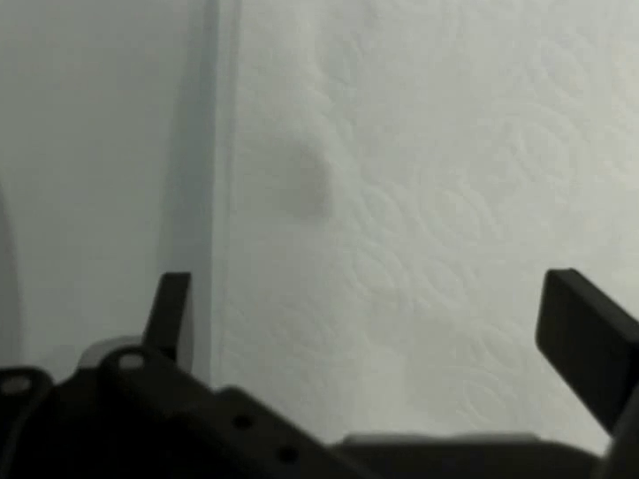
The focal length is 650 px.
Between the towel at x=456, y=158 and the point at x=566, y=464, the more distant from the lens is the towel at x=456, y=158.
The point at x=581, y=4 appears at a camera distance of two hundred twenty-two millimetres.
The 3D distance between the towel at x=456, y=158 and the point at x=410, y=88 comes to thirty millimetres.
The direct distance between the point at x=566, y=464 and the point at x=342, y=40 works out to one hundred sixty-two millimetres.
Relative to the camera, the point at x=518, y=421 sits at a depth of two hundred seventy-one millimetres.
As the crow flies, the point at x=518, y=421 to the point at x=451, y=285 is sixty-seven millimetres.
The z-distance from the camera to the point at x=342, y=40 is two hundred twenty-two millimetres.
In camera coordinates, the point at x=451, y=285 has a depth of two hundred forty-eight millimetres.
